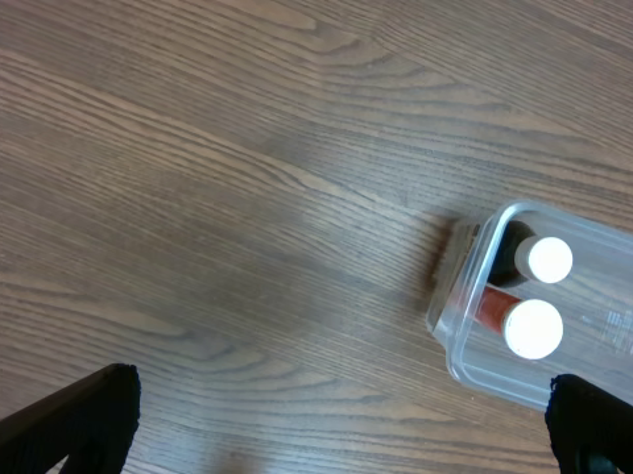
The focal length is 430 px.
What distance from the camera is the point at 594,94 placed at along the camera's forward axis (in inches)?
14.81

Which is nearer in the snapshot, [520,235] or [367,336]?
[520,235]

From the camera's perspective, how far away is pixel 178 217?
36.4cm

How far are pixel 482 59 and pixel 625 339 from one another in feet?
0.968

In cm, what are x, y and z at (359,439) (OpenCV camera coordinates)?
(3.8, 18.1, 37.9)

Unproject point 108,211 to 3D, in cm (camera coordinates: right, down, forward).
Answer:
(-17.0, -2.1, 36.1)

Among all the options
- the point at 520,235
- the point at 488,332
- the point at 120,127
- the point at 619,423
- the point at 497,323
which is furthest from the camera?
the point at 488,332

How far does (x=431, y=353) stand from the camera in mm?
379

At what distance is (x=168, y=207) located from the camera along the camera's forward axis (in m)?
0.363

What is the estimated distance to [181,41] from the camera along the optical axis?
14.10 inches

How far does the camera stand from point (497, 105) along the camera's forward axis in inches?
14.66

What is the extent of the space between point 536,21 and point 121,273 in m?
0.422

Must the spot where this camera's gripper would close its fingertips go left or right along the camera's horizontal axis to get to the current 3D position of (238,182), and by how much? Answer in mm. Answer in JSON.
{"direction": "left", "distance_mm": 70}

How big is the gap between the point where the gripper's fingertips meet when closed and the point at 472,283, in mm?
217

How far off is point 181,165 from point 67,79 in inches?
4.39

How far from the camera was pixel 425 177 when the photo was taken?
1.220 feet

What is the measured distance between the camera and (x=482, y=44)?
0.369 m

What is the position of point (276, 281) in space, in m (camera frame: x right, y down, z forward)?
(-0.034, 0.038, 0.370)

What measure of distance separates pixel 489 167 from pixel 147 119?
296 mm

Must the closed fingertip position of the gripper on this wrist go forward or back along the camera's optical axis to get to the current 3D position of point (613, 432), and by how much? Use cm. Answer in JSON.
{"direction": "back", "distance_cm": 2.5}

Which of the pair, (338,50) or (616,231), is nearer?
(616,231)

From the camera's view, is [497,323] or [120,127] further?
[120,127]

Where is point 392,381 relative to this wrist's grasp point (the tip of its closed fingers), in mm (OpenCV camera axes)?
(63, 95, 283)

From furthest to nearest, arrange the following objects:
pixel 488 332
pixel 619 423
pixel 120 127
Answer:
pixel 488 332 > pixel 120 127 > pixel 619 423

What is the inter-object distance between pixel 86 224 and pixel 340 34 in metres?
0.264

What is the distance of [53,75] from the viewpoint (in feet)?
1.165

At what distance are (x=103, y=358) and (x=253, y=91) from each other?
0.256 meters
